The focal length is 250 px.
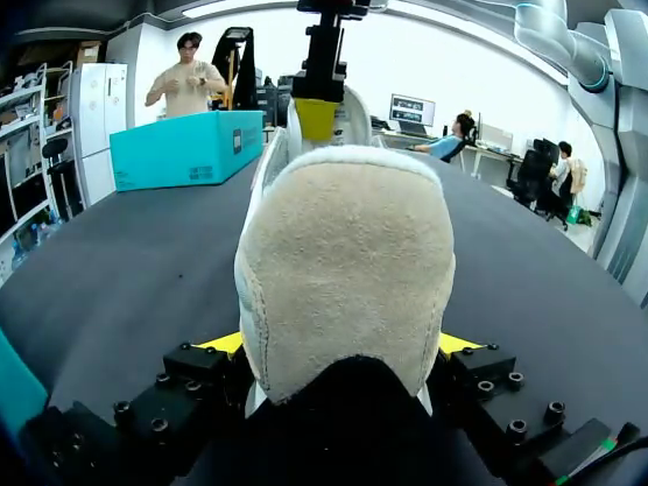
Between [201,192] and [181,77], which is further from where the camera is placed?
[181,77]

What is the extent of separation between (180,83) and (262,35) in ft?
5.735

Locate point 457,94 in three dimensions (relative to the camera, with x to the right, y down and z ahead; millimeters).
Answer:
(1783, -2025, 2548)

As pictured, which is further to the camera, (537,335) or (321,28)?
(537,335)

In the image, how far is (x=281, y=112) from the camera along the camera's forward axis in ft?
7.944

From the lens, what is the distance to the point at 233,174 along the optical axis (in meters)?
0.489

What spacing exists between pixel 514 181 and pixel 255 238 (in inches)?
141.67

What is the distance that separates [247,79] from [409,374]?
257.6 cm

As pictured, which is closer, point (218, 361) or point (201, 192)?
point (218, 361)

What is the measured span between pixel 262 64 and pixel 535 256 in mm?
3328

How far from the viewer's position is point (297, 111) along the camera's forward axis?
0.125m

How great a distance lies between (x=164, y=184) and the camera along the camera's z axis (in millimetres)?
420

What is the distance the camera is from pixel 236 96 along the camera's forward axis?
2028 mm

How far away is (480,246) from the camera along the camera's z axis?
0.840 ft

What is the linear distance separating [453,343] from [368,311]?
0.180ft

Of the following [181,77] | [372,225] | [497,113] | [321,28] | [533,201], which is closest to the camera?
[372,225]

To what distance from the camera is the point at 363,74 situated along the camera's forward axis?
8.223ft

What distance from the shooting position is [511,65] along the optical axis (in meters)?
2.187

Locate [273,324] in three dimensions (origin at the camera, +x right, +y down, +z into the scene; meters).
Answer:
(-0.015, 0.024, 0.070)

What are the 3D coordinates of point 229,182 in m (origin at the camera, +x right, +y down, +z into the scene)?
(-0.186, -0.117, 0.446)

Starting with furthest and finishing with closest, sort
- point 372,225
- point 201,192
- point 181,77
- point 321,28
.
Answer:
point 181,77 > point 201,192 > point 321,28 > point 372,225

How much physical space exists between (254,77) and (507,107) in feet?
11.581

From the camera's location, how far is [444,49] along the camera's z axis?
2248mm
